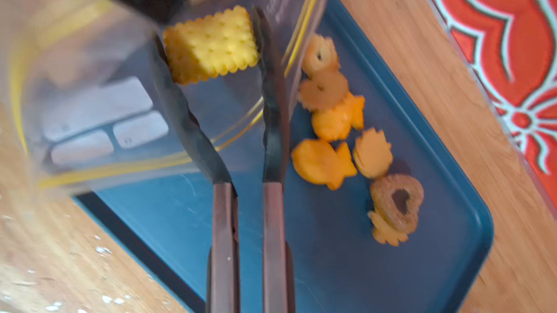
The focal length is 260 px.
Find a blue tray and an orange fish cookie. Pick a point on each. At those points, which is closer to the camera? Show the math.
Blue tray: at (380, 298), depth ≈ 25.1 cm
Orange fish cookie: at (322, 165), depth ≈ 22.0 cm
Comparison: 22.0 < 25.1
Closer to the camera: orange fish cookie
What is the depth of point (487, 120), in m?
0.317
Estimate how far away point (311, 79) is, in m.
0.235
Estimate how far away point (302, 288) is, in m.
0.228
